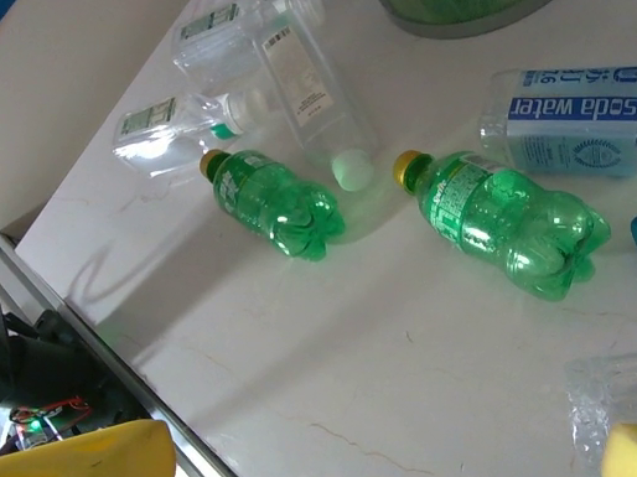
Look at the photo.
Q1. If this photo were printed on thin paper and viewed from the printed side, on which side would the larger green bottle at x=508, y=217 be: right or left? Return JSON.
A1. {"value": "right"}

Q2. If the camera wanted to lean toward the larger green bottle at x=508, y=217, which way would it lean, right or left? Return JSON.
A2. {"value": "right"}

